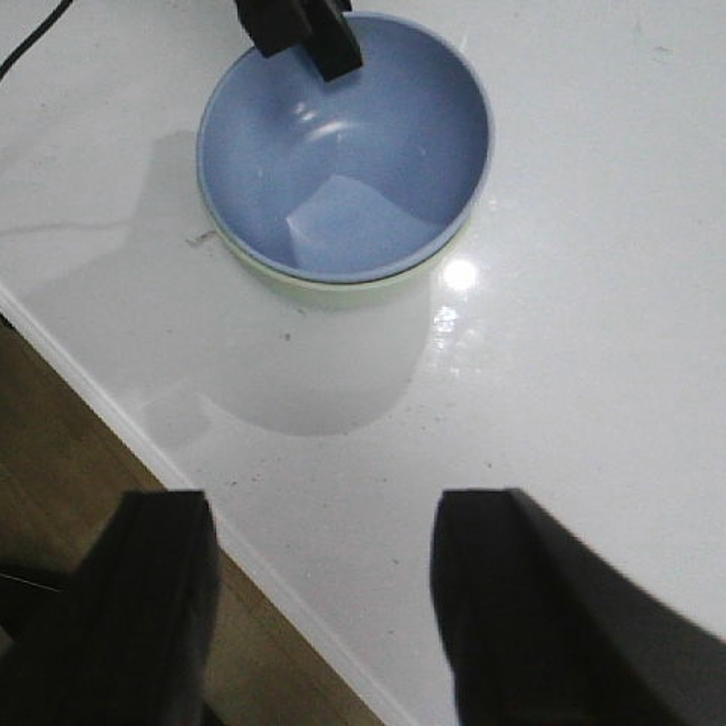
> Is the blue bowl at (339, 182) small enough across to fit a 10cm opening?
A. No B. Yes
A. No
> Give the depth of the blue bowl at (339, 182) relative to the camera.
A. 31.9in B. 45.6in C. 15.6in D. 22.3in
C. 15.6in
